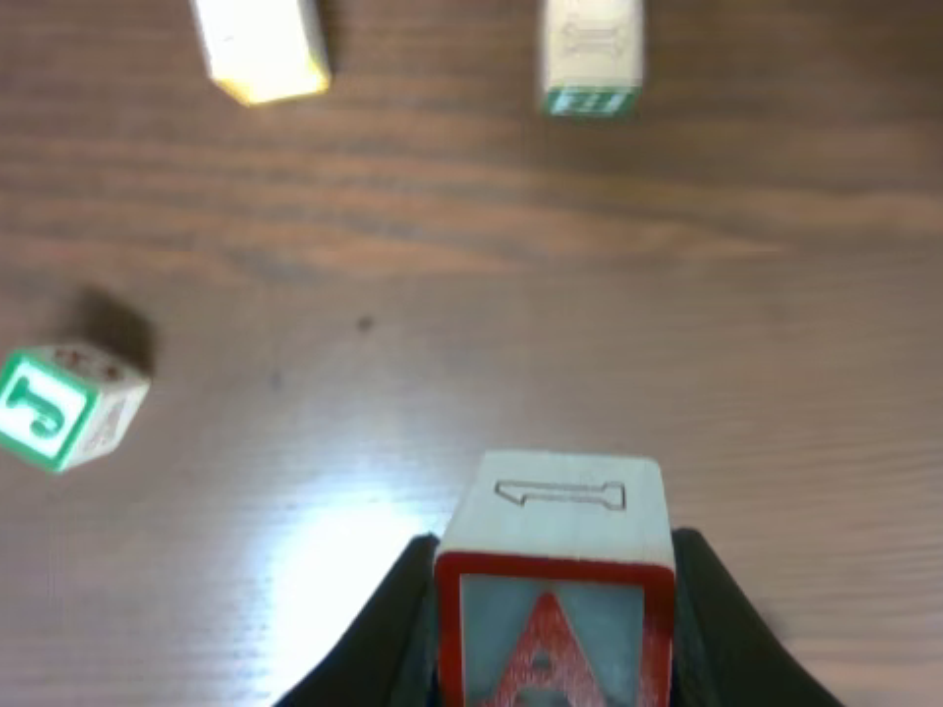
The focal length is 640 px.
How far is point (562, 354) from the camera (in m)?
0.24
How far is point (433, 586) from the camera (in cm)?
7.9
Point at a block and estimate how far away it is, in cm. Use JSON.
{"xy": [554, 560], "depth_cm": 7.7}
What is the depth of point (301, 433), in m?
0.23
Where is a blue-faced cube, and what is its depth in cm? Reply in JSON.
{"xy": [608, 95], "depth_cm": 20.8}
